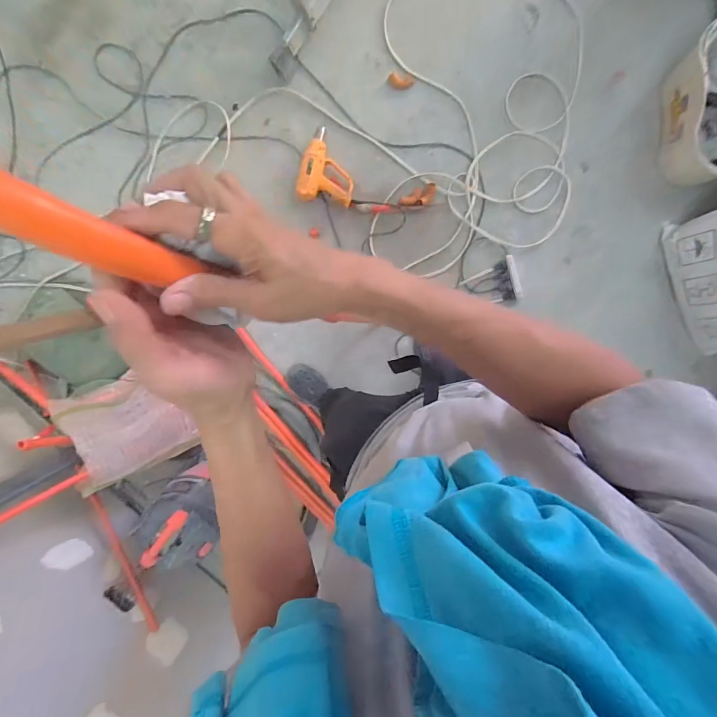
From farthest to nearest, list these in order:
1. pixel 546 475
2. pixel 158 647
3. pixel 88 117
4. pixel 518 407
1. pixel 88 117
2. pixel 158 647
3. pixel 518 407
4. pixel 546 475

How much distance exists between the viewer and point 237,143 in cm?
146.2

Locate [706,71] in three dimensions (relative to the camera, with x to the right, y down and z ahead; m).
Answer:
(1.061, -0.875, 1.176)

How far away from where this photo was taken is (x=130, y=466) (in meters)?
1.31

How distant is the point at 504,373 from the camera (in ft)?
1.02

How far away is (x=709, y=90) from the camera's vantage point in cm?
118.7

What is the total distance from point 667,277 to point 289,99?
5.037ft

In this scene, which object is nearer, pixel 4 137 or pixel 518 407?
pixel 518 407

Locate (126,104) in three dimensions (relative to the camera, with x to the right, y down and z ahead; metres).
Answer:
(-0.884, -0.968, 1.471)

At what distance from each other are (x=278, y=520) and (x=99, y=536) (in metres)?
1.41

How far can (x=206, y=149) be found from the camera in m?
1.45

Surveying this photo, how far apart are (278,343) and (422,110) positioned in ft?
3.30

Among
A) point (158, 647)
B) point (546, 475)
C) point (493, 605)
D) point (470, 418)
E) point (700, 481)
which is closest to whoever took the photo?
point (493, 605)

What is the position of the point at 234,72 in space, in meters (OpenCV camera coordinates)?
(-0.450, -1.042, 1.407)

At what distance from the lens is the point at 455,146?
55.30 inches

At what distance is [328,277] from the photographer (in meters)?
0.26

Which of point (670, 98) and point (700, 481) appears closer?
point (700, 481)

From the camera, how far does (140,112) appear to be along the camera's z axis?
1.48m

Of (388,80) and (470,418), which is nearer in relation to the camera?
(470,418)

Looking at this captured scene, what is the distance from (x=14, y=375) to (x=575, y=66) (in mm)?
2257

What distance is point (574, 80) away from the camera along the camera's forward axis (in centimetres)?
139.5

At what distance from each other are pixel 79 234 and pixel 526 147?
1566 millimetres

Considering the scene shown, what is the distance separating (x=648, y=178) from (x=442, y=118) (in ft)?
2.56
